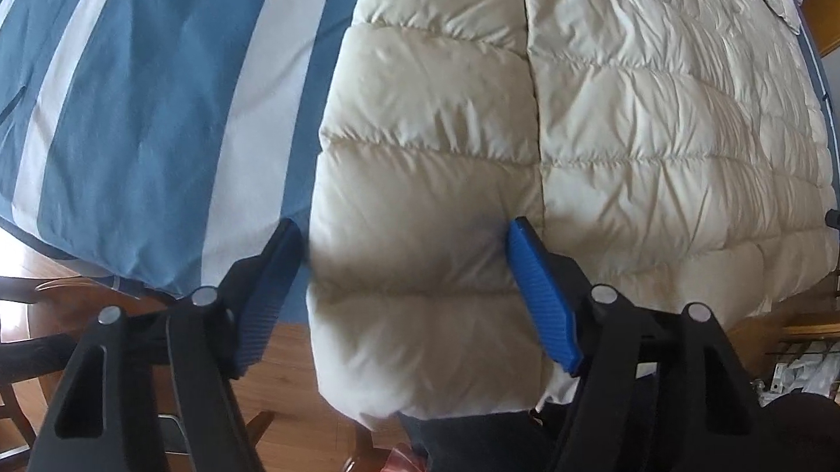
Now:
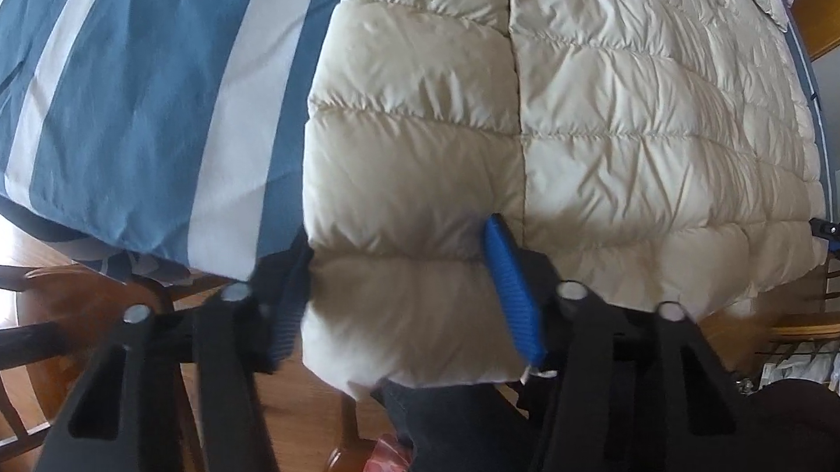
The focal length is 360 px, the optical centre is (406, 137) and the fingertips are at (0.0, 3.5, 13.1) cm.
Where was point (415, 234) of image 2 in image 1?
[431, 271]
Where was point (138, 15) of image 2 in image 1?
[141, 40]
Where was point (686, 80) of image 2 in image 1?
[705, 98]
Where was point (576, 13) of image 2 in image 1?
[596, 31]
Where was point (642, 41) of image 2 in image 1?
[661, 58]
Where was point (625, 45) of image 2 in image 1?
[645, 63]
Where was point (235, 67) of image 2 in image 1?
[242, 97]
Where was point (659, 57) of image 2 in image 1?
[678, 74]
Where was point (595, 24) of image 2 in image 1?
[614, 43]
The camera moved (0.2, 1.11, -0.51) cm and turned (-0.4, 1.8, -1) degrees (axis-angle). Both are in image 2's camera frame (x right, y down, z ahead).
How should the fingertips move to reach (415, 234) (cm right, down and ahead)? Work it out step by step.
Match in image 1: (431, 271)
Lens distortion: too large to triangulate
Estimated depth ~ 10.3 cm
Right of the camera = (x - centre x) * depth / focal length = (415 - 406) * 10.3 / 360 = 0.3 cm
Down from the camera = (y - centre y) * depth / focal length = (234 - 137) * 10.3 / 360 = 2.8 cm
Offset = (right, down, depth) - fingertips = (0.3, 2.8, 10.3) - (0.0, 3.5, 13.1) = (0.3, -0.7, -2.8) cm
Between the fingers? maybe
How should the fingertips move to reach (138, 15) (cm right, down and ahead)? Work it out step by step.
Match in image 1: (141, 40)
Lens distortion: too large to triangulate
Estimated depth ~ 14.0 cm
Right of the camera ~ -13.9 cm
Down from the camera ~ -6.4 cm
Offset = (right, down, depth) - fingertips = (-13.9, -6.4, 14.0) - (0.0, 3.5, 13.1) = (-13.9, -9.9, 0.9) cm
Between the fingers? no
